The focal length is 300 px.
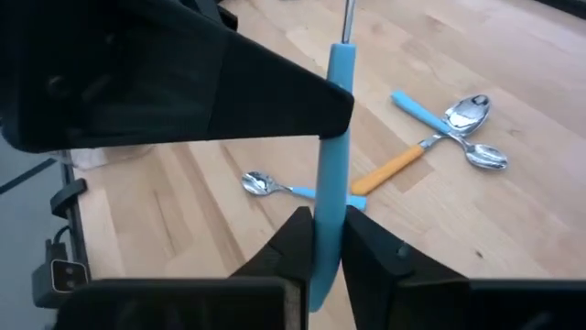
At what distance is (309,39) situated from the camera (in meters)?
0.50

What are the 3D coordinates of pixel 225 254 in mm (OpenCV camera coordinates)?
(-81, 102, 345)

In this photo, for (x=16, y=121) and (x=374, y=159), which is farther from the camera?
(x=374, y=159)

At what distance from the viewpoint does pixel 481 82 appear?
37.7 centimetres

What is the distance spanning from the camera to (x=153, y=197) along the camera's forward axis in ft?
1.36

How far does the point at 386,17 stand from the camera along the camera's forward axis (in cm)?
48.2

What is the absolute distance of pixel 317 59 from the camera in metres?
0.47

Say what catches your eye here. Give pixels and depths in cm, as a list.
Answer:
- orange handle [394, 170]: 34.1 cm
- light-blue handle [334, 142]: 9.2 cm

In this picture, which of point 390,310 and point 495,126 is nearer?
point 390,310

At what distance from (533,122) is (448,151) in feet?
0.33

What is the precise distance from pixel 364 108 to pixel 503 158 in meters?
0.17

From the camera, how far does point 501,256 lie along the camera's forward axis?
27.6 cm

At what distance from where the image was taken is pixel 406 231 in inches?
12.14

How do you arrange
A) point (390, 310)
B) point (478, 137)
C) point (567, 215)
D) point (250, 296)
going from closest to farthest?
point (250, 296) < point (390, 310) < point (567, 215) < point (478, 137)

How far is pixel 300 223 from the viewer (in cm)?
8.8

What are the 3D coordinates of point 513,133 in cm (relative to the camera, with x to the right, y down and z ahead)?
(24.9, -3.9, 33.3)

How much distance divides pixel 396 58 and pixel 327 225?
40.9 centimetres

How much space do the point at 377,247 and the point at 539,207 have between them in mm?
311
